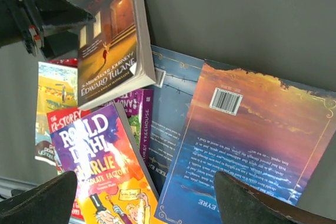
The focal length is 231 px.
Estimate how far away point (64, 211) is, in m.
0.127
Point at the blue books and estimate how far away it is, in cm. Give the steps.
Location: (250, 147)
Edge pixels: (182, 139), (307, 180)
Apparent size = √((307 − 182)² + (180 − 139)²) = 132 px
Real size ≈ 14.2 cm
Depth = focal length × real size / apparent size = 231 × 14.2 / 132 = 24.8 cm
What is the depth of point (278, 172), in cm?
25.1
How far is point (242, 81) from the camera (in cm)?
24.6
